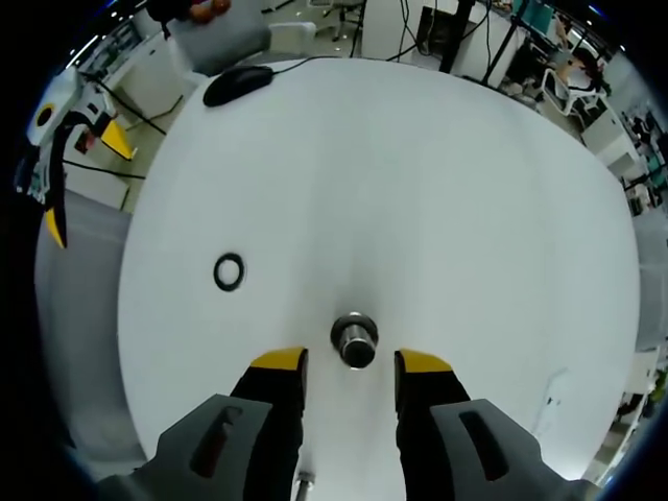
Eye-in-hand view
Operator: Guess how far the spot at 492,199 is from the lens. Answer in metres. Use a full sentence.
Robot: The estimated depth of the spot at 492,199 from the camera is 0.190 meters.
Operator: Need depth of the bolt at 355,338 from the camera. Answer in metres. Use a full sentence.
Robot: The bolt at 355,338 has a depth from the camera of 0.106 meters.
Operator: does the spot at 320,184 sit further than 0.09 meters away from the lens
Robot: Yes.
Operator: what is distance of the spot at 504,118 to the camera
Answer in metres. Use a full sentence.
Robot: The spot at 504,118 appears at a camera distance of 0.219 meters.
